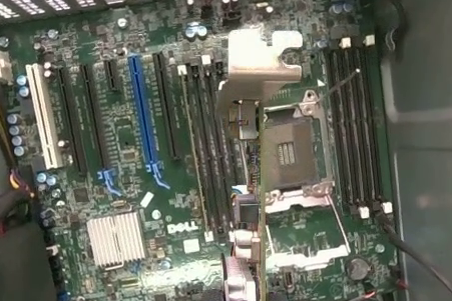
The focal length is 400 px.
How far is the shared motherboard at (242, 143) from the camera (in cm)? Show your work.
Actual span: about 30.6 cm
Edges: (34, 181), (383, 119)
Span in pixels = sqrt((383 - 34)^2 + (181 - 119)^2) = 354 px
Distance from the camera = focal length * actual span / span in pixels = 400 * 30.6 / 354 = 34.6 cm
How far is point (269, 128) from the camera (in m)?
0.341
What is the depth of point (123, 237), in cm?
34.0
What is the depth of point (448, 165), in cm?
26.9
